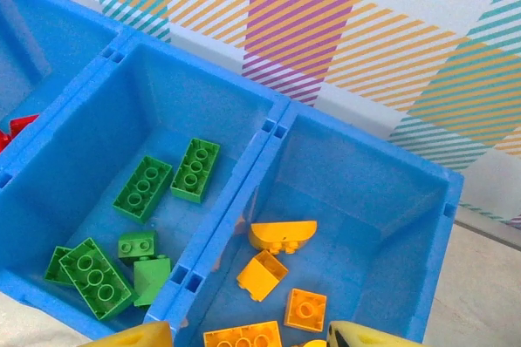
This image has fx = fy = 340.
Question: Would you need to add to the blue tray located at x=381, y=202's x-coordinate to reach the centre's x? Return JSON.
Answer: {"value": "no"}

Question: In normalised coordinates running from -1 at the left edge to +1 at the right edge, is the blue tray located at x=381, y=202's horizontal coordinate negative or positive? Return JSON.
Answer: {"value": "positive"}

